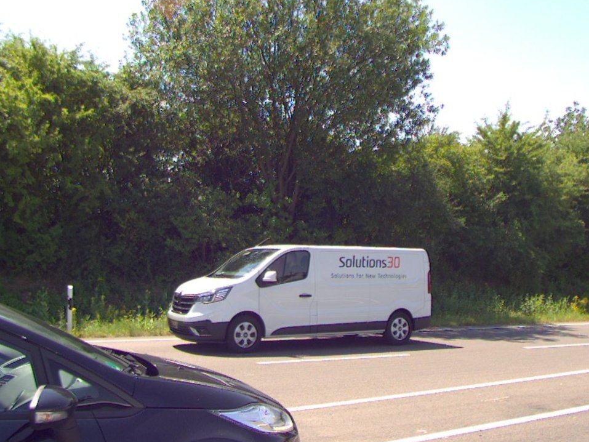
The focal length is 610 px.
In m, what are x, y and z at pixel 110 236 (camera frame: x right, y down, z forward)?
(-5.90, 0.48, 19.02)

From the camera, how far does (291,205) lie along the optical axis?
21916mm

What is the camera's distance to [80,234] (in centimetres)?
1766

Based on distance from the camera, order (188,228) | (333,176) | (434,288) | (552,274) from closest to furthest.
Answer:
(434,288) → (188,228) → (333,176) → (552,274)

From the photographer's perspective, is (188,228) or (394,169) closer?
(188,228)

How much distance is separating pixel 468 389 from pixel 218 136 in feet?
45.2

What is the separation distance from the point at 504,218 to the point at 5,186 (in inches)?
759

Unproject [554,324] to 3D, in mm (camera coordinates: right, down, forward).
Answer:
(7096, 2741, 17060)

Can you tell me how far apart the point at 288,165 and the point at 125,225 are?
6166mm

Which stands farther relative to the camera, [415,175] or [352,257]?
[415,175]

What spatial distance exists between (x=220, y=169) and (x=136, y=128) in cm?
398

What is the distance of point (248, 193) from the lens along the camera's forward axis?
20.4m

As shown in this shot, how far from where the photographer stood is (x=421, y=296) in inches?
505

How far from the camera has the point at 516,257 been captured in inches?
999

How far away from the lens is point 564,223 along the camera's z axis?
28.9 meters

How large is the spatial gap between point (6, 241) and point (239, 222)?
7.28 m

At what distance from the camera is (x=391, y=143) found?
22.2 meters

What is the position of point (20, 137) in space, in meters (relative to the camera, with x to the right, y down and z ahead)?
(-8.32, -2.43, 18.05)

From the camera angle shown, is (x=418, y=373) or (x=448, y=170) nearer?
(x=418, y=373)

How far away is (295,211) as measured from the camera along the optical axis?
2176 centimetres

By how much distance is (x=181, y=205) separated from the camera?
63.1 ft

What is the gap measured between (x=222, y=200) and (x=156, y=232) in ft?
12.9

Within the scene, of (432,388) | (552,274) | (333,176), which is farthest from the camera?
(552,274)
